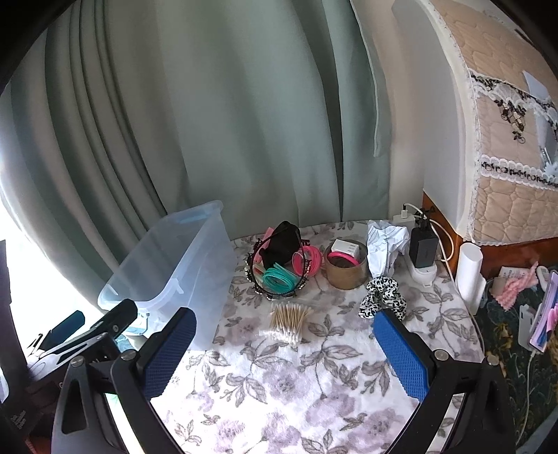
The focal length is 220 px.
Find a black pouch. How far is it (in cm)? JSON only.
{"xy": [283, 242], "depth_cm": 42.4}
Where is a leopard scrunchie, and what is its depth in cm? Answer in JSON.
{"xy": [381, 297], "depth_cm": 31.4}
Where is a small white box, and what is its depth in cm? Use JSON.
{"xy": [345, 247], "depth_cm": 37.6}
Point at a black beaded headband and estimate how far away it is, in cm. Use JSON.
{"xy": [273, 295], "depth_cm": 41.5}
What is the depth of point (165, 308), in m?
0.26
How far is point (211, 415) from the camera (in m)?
0.24
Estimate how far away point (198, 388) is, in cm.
28.6
